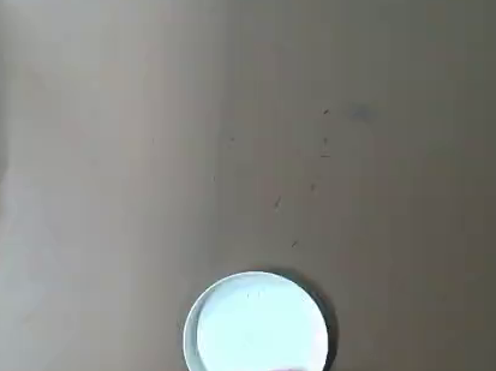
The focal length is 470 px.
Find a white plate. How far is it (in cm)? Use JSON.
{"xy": [254, 324], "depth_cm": 60.5}
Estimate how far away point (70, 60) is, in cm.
60.9
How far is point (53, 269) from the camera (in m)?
0.62
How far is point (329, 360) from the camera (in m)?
0.60
